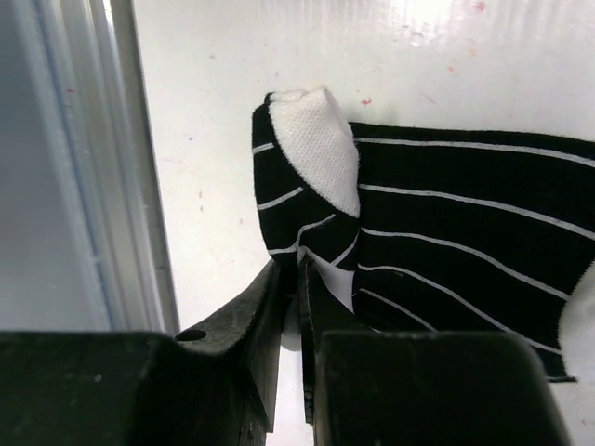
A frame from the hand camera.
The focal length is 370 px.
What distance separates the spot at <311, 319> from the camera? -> 84 mm
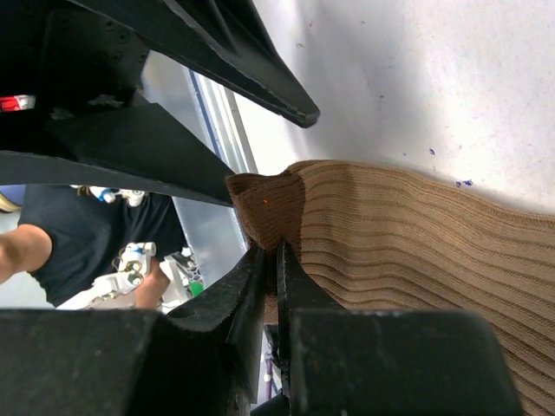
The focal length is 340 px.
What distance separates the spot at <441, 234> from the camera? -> 120 mm
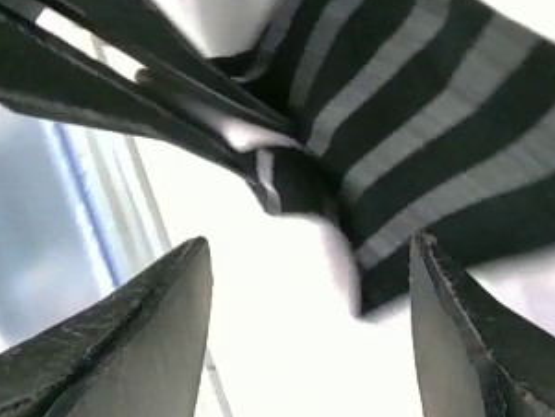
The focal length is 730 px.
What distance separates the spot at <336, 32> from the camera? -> 176 mm
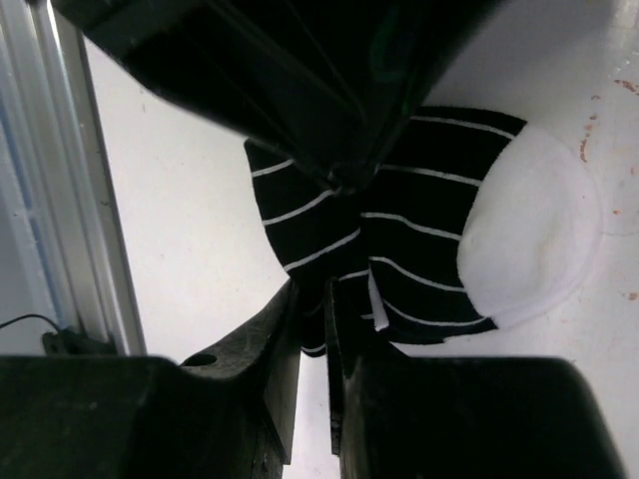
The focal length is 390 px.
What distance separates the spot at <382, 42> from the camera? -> 75 mm
